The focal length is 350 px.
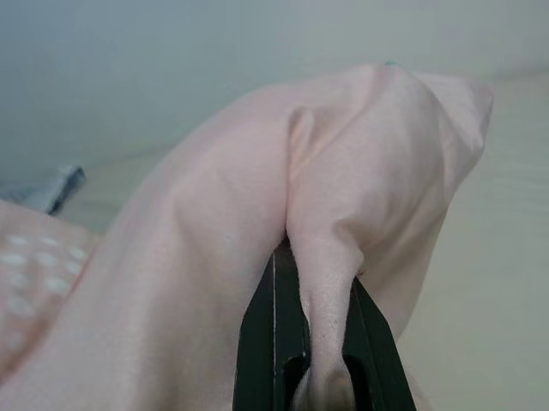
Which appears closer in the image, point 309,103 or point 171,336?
point 171,336

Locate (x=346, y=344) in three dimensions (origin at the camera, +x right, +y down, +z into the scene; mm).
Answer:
(14, 27, 67)

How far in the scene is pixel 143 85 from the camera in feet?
2.686

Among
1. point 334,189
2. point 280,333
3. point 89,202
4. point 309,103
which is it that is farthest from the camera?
point 89,202

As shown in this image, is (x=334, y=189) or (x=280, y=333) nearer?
(x=280, y=333)

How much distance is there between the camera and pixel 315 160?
107mm

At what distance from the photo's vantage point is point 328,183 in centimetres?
9.7

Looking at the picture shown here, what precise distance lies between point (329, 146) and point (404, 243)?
4.7 centimetres

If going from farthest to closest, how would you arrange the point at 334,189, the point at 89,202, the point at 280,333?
1. the point at 89,202
2. the point at 334,189
3. the point at 280,333

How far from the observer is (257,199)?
0.105 m

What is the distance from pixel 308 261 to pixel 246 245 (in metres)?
0.026

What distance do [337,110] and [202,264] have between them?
0.234ft

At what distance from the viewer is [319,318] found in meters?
0.070

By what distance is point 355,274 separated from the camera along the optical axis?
79mm

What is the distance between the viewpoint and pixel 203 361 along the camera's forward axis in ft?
0.288

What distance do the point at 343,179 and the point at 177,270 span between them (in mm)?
52

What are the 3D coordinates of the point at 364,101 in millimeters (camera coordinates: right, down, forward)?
(33, -38, 130)

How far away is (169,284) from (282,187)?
0.138ft

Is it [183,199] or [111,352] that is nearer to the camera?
[111,352]

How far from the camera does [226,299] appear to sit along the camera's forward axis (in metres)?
0.094

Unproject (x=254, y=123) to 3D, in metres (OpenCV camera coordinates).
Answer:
(-0.007, -0.027, 0.119)

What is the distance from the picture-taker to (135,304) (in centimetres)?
9.0

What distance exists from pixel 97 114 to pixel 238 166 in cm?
88.2
